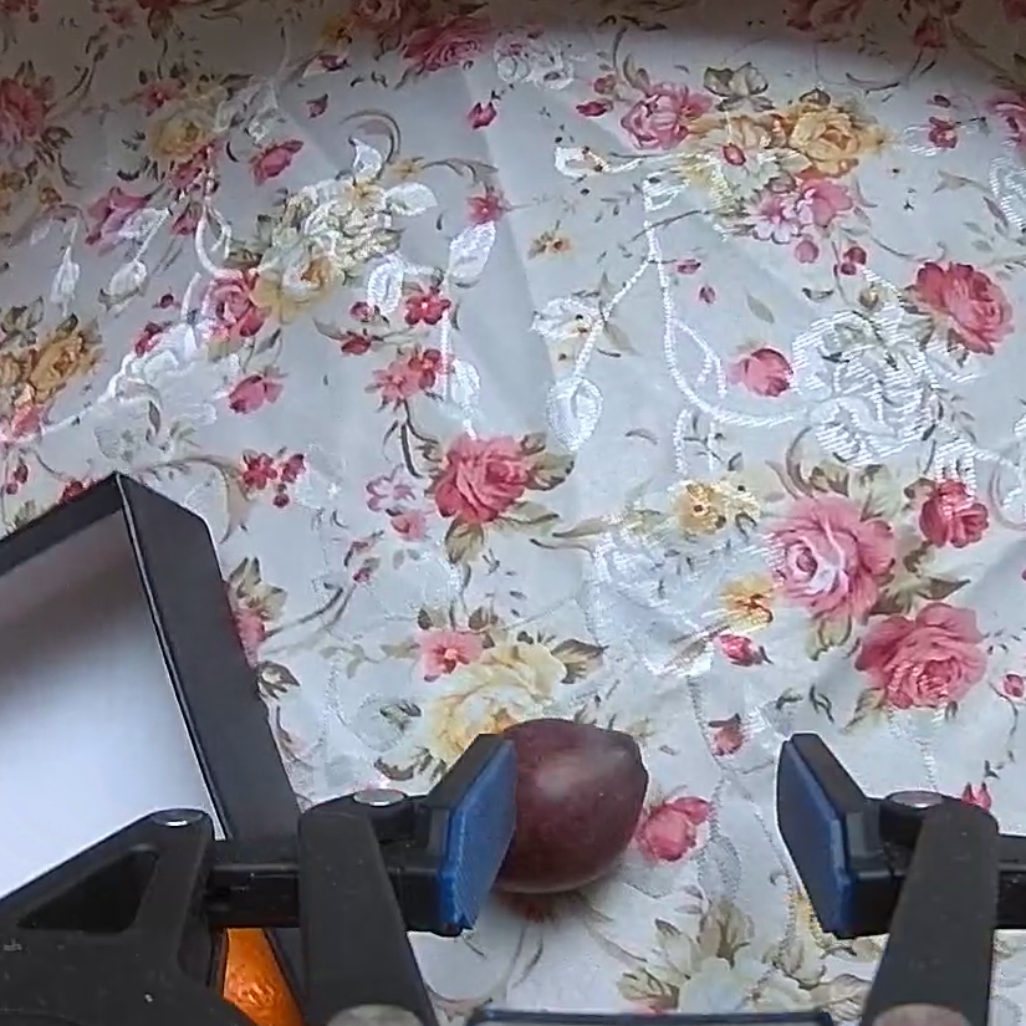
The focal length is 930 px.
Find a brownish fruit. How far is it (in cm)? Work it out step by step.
Location: (583, 775)
Opposite edges: (569, 889), (577, 722)
Span in the image = sqrt((577 - 569)**2 + (889 - 722)**2) = 167 px
Real span ~ 3.3 cm
Depth = focal length * real span / span in the image = 930 * 3.3 / 167 = 18.4 cm
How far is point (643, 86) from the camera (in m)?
0.24
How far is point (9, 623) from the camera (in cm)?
18.9
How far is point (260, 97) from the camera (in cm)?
25.3
